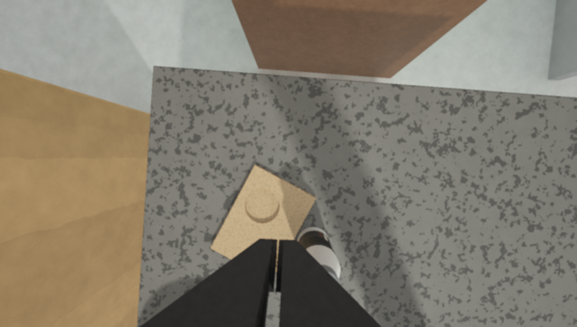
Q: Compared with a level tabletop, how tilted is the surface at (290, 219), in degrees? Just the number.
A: 0
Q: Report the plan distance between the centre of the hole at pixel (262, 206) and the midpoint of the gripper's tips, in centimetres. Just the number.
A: 3
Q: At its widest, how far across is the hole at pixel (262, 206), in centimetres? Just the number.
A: 5
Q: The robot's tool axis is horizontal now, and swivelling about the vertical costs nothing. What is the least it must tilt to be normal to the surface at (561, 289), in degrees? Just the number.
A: 90
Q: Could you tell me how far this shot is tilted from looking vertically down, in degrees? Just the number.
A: 2
